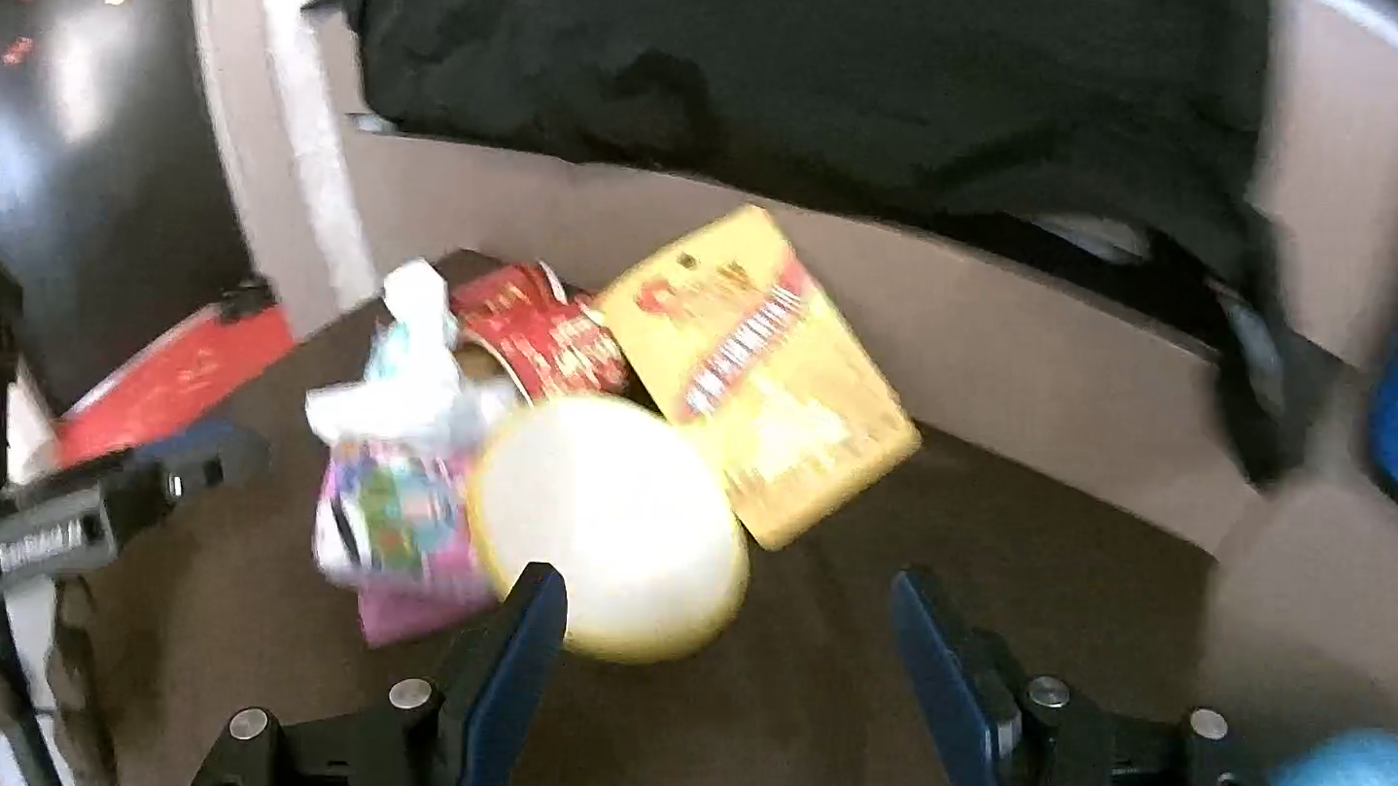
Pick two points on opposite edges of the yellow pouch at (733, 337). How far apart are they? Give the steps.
Actual size: about 14.8 cm
Opposite edges: (669, 246), (847, 499)
Apparent size = sqrt((847 - 669)^2 + (499 - 246)^2) = 309 px
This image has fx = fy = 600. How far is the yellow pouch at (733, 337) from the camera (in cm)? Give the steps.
Depth = focal length * actual size / apparent size = 600 * 14.8 / 309 = 28.7 cm
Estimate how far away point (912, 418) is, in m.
0.297
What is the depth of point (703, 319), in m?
0.280
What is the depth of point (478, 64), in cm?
33.2
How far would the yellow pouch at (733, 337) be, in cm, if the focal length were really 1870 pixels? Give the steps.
Depth = focal length * actual size / apparent size = 1870 * 14.8 / 309 = 89.6 cm
